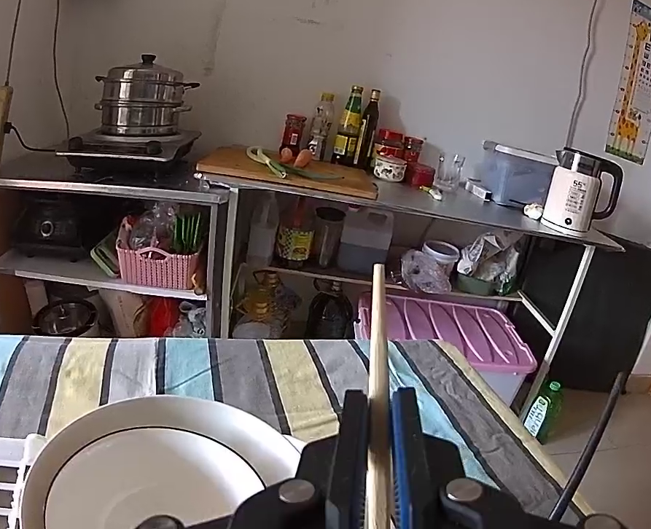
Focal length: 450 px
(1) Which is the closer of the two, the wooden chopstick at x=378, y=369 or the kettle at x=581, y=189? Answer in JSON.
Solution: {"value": "wooden chopstick"}
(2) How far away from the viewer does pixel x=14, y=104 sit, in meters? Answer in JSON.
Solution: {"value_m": 1.004}
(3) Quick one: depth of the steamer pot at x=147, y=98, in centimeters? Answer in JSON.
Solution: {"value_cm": 106.4}
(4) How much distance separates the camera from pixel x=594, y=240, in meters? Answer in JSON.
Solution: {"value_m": 1.095}
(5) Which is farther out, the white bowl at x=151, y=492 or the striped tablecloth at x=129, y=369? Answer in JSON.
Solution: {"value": "striped tablecloth"}
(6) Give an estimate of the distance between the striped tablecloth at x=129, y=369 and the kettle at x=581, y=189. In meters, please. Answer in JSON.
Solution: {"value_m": 1.155}
